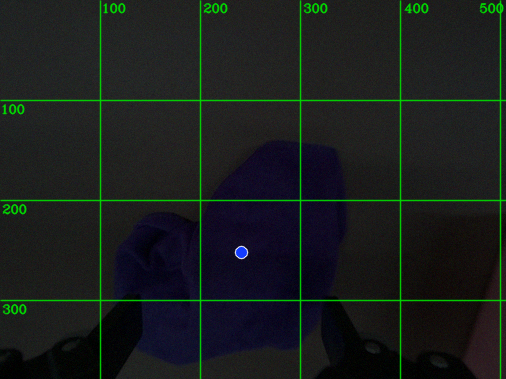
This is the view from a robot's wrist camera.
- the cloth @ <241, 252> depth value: 0.24 m
